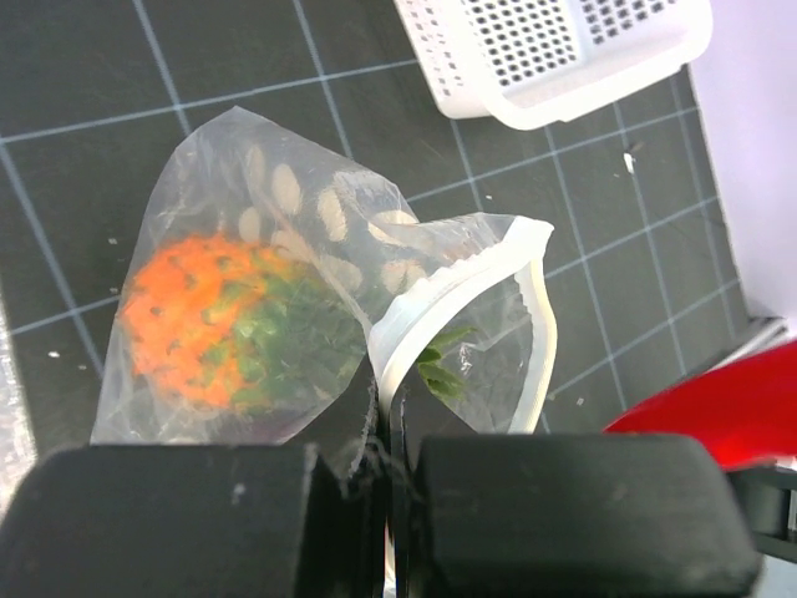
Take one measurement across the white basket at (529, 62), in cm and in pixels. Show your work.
Real size ~ 21.4 cm
Edge pixels: (421, 64), (681, 64)
Size in pixels = 681 - 421 = 260 px
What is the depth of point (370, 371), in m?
0.124
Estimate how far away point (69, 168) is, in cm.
30.0
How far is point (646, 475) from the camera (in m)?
0.032
